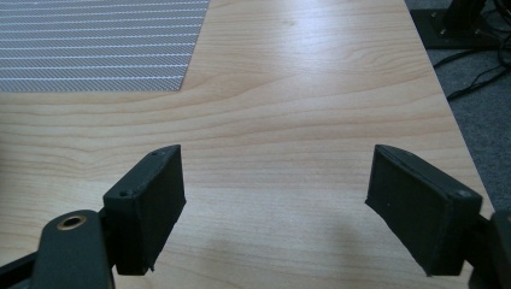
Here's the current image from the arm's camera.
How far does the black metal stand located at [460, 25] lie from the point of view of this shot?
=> 114.9cm.
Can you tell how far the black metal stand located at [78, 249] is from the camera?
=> 6.6cm.
